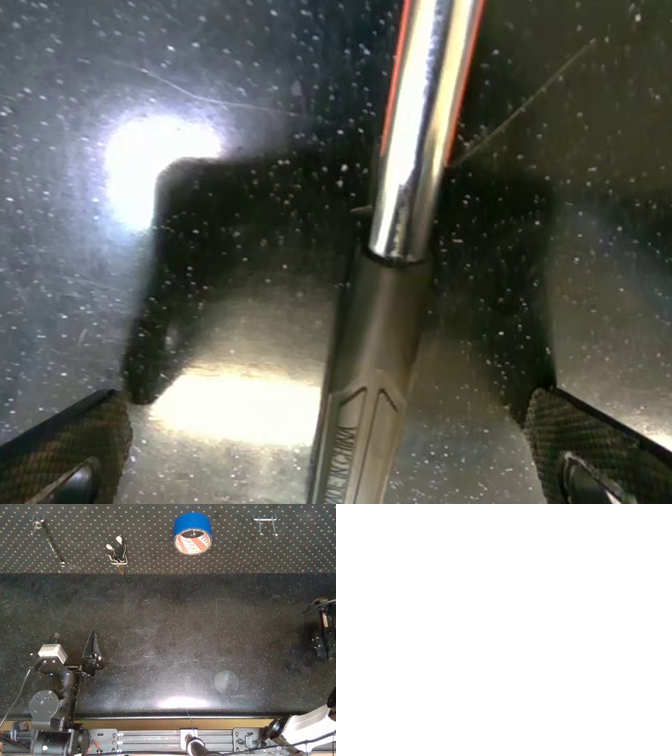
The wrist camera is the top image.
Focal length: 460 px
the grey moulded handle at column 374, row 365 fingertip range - 15mm.
